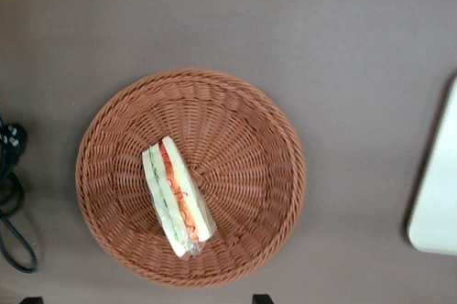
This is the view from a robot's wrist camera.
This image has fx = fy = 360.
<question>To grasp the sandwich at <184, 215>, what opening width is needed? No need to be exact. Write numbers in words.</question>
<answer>Six centimetres</answer>
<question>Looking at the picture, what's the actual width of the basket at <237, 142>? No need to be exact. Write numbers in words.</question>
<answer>Twenty-nine centimetres</answer>
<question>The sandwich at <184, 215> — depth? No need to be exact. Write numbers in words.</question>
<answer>Forty-one centimetres</answer>
